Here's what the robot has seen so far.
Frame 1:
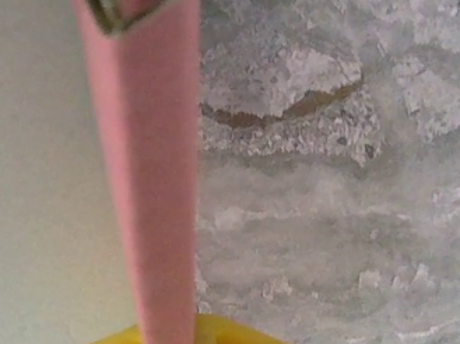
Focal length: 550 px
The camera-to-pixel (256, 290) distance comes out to 14 centimeters.
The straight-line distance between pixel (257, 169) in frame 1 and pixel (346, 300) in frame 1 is 4 centimeters.
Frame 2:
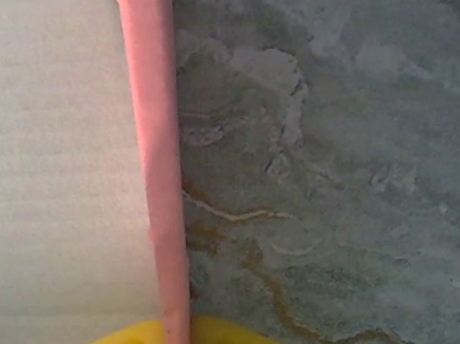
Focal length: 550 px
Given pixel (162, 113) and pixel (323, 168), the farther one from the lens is pixel (323, 168).
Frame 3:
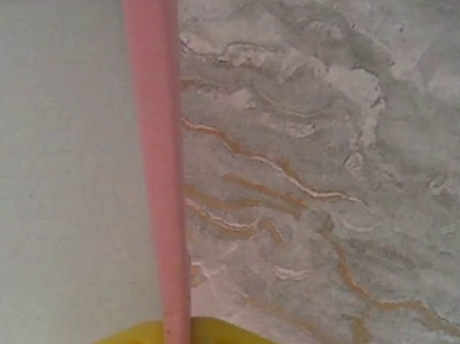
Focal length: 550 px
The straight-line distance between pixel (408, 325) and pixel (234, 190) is 5 centimeters.
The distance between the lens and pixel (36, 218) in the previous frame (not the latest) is 10 centimeters.
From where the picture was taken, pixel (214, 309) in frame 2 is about 10 centimeters away.
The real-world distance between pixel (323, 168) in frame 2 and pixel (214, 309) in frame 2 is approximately 3 centimeters.
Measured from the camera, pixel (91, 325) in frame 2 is 10 centimeters away.
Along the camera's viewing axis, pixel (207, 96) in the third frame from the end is 14 centimeters out.
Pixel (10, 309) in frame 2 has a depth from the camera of 10 centimeters.
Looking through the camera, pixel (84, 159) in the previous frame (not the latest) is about 10 centimeters away.
